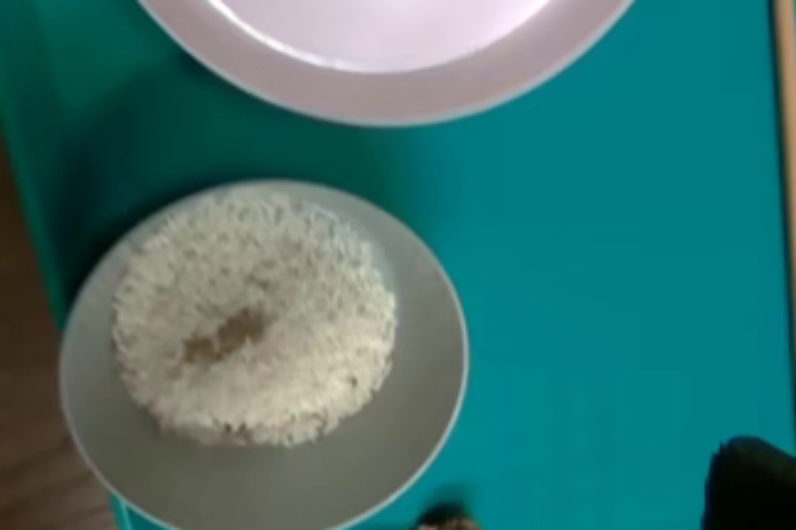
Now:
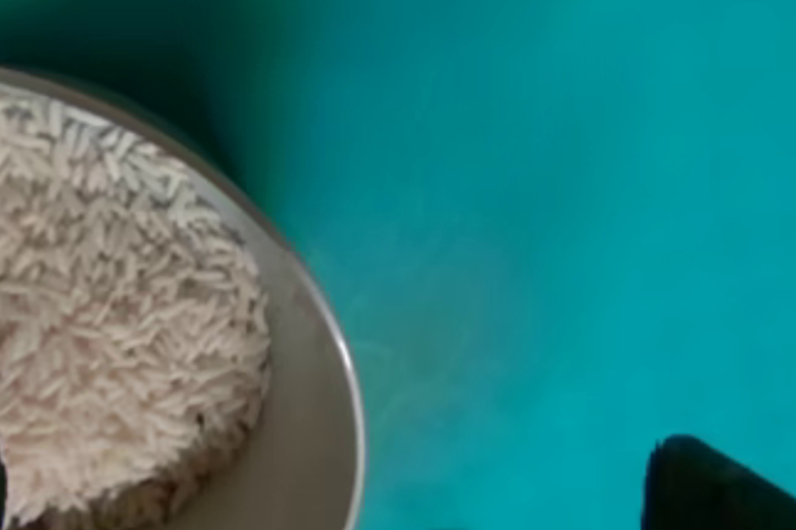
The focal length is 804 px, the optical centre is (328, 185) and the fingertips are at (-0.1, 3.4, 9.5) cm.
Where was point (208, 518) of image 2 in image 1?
[340, 441]
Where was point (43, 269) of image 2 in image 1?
[294, 289]
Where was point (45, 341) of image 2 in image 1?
[291, 326]
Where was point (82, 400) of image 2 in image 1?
[302, 361]
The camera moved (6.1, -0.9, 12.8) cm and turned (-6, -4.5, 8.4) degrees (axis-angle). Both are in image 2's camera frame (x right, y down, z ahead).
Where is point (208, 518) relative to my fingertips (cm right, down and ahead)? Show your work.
Match in image 1: (340, 441)
Lens distortion: small
With the camera's turn undone = (340, 441) rotated by (6, 4.5, -8.4) degrees = (433, 343)
Disparity in x = 433 - 208 = 225 px
Pixels from centre = 433 - 328 = 105 px
Depth = (focal length * move right - pixels from centre * move ahead) / disparity = (804 * 6.1 - 105 * 12.8) / 225 = (4904.4 - 1344) / 225 = 3560.4 / 225 = 15.8 cm
Right of the camera = (x - centre x) * depth / focal length = (208 - 328) * 15.8 / 804 = -2.4 cm
Down from the camera = (y - centre y) * depth / focal length = (518 - 185) * 15.8 / 804 = 6.5 cm
Offset = (right, down, depth) - fingertips = (-2.4, 6.5, 15.8) - (-0.1, 3.4, 9.5) = (-2.3, 3.1, 6.3) cm
Between the fingers? no
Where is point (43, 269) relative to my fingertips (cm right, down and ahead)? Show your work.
Match in image 1: (294, 289)
Lens distortion: small
With the camera's turn undone = (294, 289) rotated by (6, 4.5, -8.4) degrees = (366, 204)
Disparity in x = 366 - 43 = 323 px
Pixels from centre = 366 - 328 = 38 px
Depth = (focal length * move right - pixels from centre * move ahead) / disparity = (804 * 6.1 - 38 * 12.8) / 323 = (4904.4 - 486.4) / 323 = 4418 / 323 = 13.7 cm
Right of the camera = (x - centre x) * depth / focal length = (43 - 328) * 13.7 / 804 = -4.9 cm
Down from the camera = (y - centre y) * depth / focal length = (269 - 185) * 13.7 / 804 = 1.4 cm
Offset = (right, down, depth) - fingertips = (-4.9, 1.4, 13.7) - (-0.1, 3.4, 9.5) = (-4.8, -2.0, 4.2) cm
Between the fingers? no
